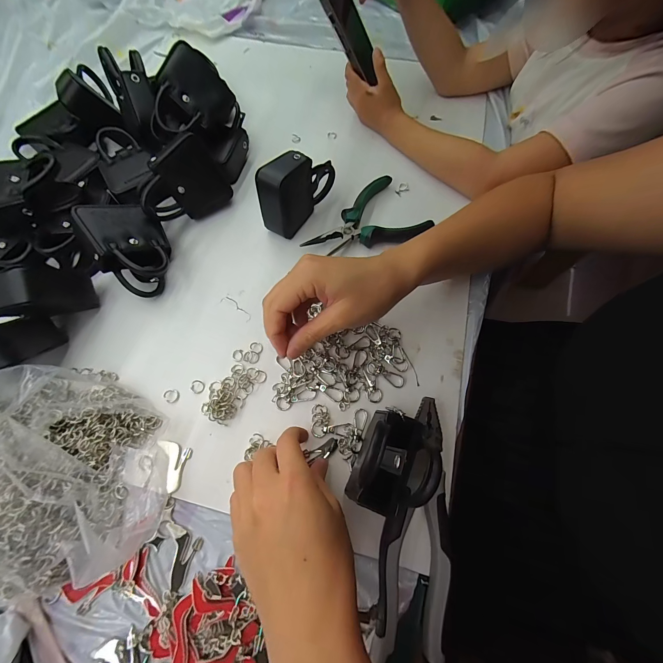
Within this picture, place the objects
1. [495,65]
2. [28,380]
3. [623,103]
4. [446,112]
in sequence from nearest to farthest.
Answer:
[28,380] → [623,103] → [495,65] → [446,112]

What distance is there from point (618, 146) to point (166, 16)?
704 mm

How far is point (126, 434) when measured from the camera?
27.0 cm

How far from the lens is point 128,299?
33.3 centimetres

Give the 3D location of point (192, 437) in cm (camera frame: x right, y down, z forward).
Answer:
(-13.0, 10.0, 27.8)

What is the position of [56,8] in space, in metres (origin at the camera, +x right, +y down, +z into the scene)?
(-0.481, -0.564, 0.519)

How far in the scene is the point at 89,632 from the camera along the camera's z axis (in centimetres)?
22.7

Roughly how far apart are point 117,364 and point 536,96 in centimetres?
60.5

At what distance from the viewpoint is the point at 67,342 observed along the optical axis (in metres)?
0.312

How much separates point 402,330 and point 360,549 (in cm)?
20.3

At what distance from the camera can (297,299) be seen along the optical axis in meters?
0.230

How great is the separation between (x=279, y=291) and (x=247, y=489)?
15.2 centimetres

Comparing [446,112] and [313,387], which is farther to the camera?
[446,112]

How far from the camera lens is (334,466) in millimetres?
271

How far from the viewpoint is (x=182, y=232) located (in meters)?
0.371

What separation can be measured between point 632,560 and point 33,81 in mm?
1091

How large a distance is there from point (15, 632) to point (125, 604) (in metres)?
0.066

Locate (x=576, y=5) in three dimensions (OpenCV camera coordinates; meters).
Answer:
(0.284, -0.377, 0.344)

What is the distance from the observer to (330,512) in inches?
7.81

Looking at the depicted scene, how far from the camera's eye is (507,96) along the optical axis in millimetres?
437

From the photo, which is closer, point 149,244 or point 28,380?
point 28,380

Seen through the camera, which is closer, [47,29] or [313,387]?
[313,387]

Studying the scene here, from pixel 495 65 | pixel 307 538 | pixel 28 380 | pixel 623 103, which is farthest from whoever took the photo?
pixel 495 65
